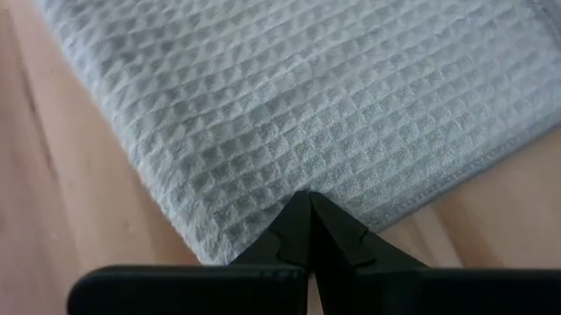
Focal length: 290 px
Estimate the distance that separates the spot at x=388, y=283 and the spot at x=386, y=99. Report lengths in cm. 8.8
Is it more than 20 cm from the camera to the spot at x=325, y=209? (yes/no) No.
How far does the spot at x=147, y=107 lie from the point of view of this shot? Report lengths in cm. 10.9
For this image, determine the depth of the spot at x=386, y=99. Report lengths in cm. 11.6
